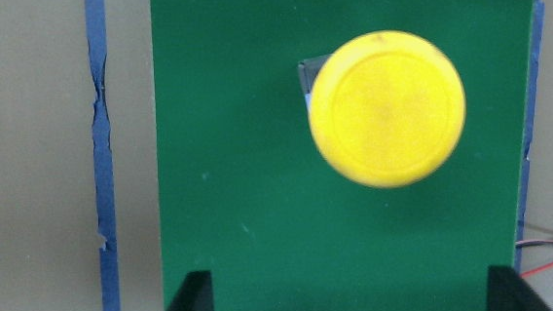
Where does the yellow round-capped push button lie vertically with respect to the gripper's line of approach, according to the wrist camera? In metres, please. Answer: 0.066 up
